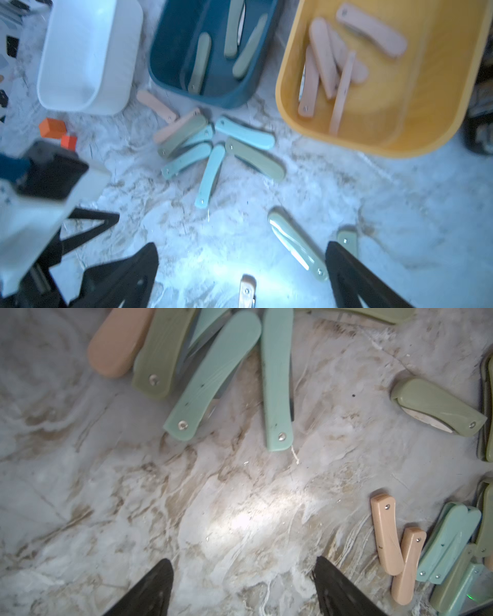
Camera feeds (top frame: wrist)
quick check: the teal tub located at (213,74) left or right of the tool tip In the photo, the teal tub located at (213,74) is found to the left of the gripper.
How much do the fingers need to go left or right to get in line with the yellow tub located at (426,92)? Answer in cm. Measured left/right from the fingertips, the yellow tub located at (426,92) sits 19.9 centimetres right.
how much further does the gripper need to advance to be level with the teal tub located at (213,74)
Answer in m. Depth-wise, along the approach, the teal tub located at (213,74) lies in front of the fingers by 0.249 metres.
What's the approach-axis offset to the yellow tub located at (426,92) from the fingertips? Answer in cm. Along the tool axis, the yellow tub located at (426,92) sits beyond the tool tip by 13.5 centimetres.
